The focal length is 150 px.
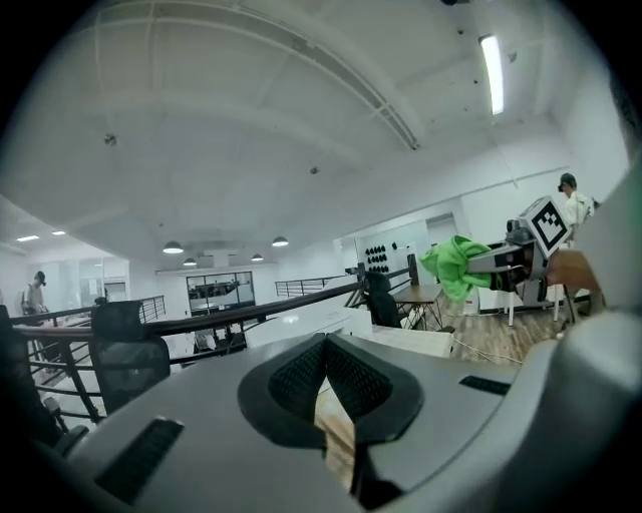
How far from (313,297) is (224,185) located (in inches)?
130.42

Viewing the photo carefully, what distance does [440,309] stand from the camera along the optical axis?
2793mm

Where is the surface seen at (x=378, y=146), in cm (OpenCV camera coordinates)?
(118.8, -237.0, 271.7)

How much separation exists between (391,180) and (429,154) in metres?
1.01

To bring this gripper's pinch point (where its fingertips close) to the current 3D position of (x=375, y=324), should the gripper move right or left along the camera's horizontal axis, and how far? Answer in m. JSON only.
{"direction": "right", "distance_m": 0.376}

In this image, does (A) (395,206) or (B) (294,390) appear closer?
(B) (294,390)

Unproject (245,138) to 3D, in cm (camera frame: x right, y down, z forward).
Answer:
(-133.7, -204.0, 204.2)

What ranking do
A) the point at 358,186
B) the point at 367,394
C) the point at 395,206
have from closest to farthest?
1. the point at 367,394
2. the point at 395,206
3. the point at 358,186

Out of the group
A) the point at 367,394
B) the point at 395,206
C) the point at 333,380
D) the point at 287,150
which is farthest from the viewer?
the point at 395,206

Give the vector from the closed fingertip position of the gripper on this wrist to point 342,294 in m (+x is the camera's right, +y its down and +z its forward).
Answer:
(0.187, 0.319, 1.376)

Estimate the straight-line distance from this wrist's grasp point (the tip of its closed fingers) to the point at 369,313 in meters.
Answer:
0.54

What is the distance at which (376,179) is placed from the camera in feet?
10.65

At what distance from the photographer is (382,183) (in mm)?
3169

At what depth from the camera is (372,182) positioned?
331.7cm

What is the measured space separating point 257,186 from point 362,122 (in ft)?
8.64

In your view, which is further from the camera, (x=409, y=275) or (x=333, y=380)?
(x=409, y=275)

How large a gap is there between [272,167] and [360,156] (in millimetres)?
1961

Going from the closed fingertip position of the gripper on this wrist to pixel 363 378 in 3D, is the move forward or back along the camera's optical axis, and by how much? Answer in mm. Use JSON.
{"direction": "back", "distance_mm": 45}

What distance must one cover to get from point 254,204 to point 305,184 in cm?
151.2

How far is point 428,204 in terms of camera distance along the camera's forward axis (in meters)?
2.55

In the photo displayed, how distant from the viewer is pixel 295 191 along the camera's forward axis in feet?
12.49

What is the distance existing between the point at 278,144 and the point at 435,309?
473.2 centimetres

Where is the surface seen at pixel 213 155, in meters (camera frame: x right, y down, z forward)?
(-2.020, -1.868, 2.112)

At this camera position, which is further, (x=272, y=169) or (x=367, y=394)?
(x=272, y=169)

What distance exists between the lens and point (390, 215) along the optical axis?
3095 millimetres

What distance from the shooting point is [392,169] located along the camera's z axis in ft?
9.77

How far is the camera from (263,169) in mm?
2849
